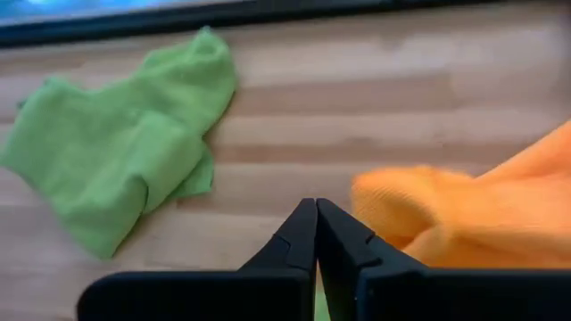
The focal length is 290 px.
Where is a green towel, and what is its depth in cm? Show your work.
Pixel: (105, 150)
Edge pixels: (41, 194), (232, 65)
Apparent size = sqrt((232 - 41)^2 + (194 - 65)^2) = 230 px
True size ≈ 20.6 cm
Depth = focal length * true size / apparent size = 290 * 20.6 / 230 = 26.0 cm
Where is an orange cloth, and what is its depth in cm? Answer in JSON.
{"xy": [488, 221], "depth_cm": 14.8}
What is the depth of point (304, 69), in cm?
26.9
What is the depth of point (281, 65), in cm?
27.4
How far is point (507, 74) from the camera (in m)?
0.233
